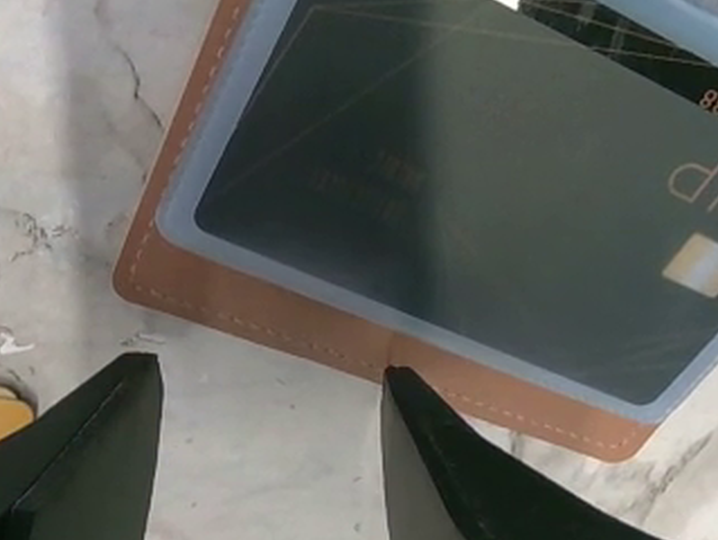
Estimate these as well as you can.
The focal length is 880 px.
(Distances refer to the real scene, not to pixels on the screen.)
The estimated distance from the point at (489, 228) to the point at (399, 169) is 1.7 cm.
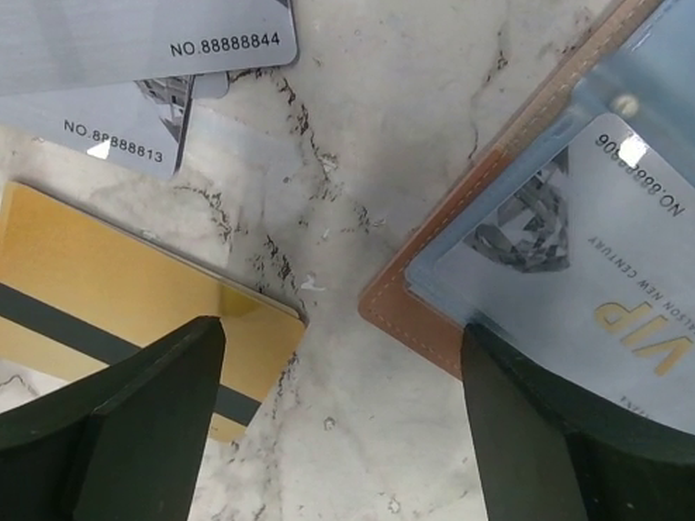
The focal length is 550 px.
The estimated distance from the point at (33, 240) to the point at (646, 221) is 15.6 cm.
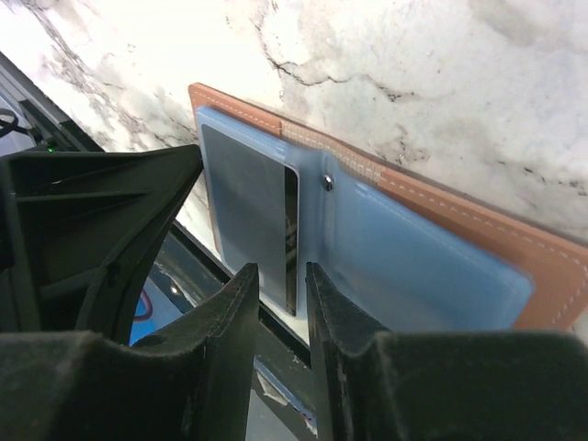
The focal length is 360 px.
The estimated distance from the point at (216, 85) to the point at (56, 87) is 23.8 cm.
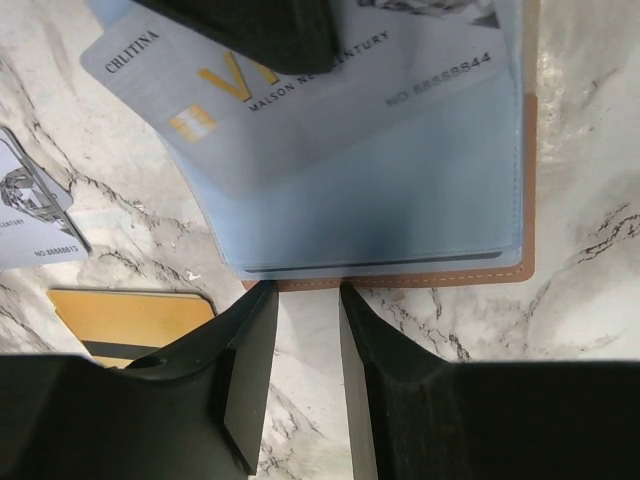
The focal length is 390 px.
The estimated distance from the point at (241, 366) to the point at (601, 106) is 10.7 cm.
